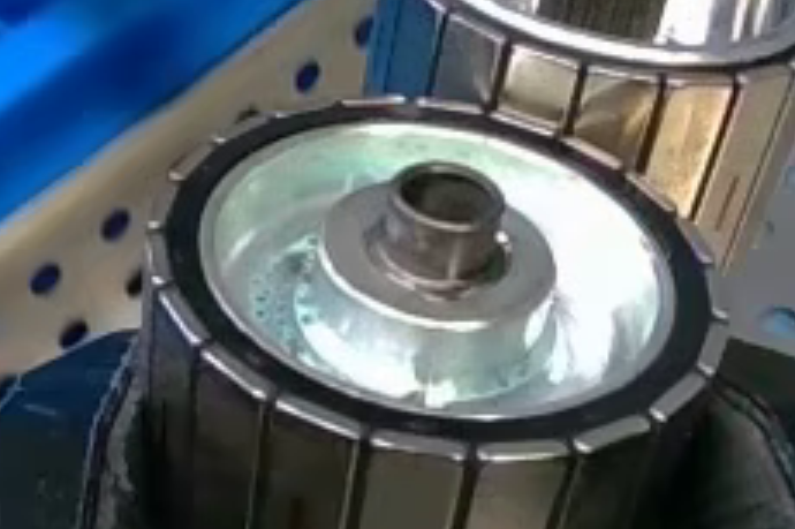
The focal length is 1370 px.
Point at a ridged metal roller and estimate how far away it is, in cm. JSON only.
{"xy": [437, 340], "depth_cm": 7.5}
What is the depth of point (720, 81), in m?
0.094
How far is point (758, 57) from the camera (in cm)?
9.7
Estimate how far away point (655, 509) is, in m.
0.083
